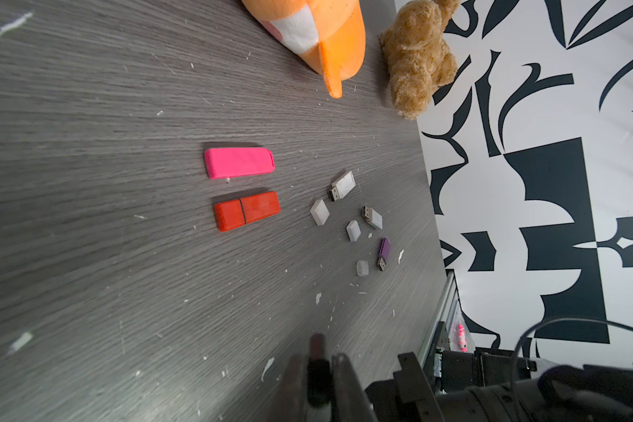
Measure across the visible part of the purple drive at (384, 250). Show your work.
True size: about 4.7 cm
Edges: (380, 270), (387, 238)
Size in pixels = sqrt((387 - 380)^2 + (270 - 238)^2) = 33 px
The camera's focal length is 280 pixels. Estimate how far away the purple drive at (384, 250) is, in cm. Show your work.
Depth = focal length * true size / size in pixels = 280 * 4.7 / 33 = 39.9 cm
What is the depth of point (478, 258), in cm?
72.0
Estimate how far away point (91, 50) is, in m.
0.14
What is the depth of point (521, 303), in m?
0.69
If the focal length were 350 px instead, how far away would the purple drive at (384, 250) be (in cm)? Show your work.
Depth = focal length * true size / size in pixels = 350 * 4.7 / 33 = 49.8 cm
